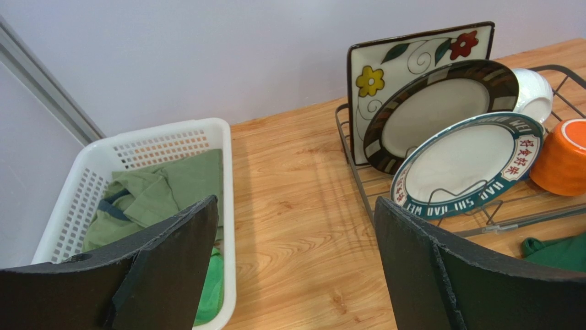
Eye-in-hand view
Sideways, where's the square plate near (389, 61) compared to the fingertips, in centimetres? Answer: Probably 13 cm to the right.
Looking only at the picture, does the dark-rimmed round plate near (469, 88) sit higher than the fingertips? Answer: Yes.
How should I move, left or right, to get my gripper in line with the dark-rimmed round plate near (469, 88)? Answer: That's right.
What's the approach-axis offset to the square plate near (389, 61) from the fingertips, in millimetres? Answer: The square plate near (389, 61) is 313 mm ahead.
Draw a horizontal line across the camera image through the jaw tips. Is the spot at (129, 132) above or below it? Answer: In the camera image, the spot at (129, 132) is above the jaw tips.
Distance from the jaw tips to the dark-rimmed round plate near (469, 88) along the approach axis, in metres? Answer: About 0.27 m.
